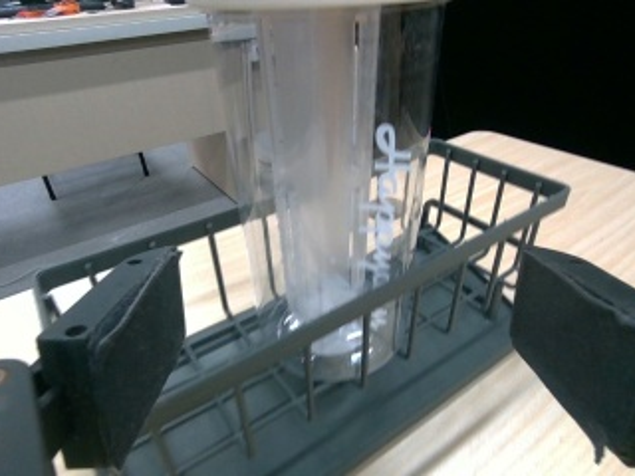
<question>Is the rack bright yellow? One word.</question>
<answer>No</answer>
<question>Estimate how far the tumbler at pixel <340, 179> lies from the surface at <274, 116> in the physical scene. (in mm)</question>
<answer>28 mm</answer>
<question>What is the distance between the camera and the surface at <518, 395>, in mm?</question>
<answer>234 mm</answer>
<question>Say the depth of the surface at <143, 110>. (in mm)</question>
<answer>1467 mm</answer>
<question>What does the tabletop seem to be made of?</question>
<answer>Light wood or wood laminate</answer>
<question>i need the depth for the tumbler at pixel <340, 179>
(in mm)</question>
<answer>135 mm</answer>
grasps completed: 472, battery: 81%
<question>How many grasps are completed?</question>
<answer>472 grasps have been completed.</answer>
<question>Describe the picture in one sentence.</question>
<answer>A clear container with white lettering stands in a dark wire rack on a light wood-look table, between two dark gripper fingers.</answer>
